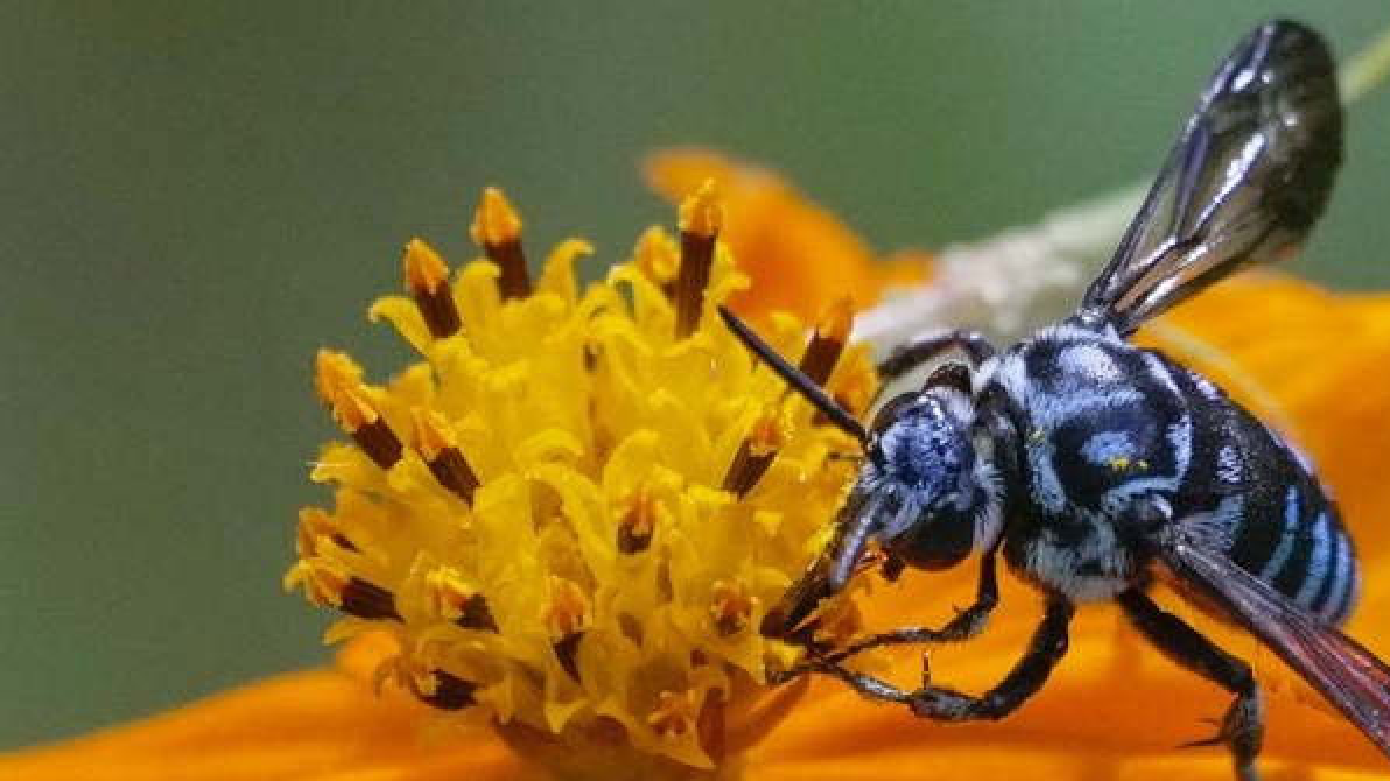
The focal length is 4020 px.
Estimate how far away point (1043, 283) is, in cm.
9.4
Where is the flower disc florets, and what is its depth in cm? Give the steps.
Location: (577, 486)
Edges: (334, 630), (843, 327)
Apparent size = sqrt((843 - 334)**2 + (630 - 327)**2) = 592 px
True size ~ 1.2 cm
Distance from the camera = focal length * true size / apparent size = 4020 * 1.2 / 592 = 8.1 cm
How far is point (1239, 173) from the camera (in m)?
0.086
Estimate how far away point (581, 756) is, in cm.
7.9
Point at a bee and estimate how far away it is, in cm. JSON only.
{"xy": [1148, 469], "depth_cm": 7.6}
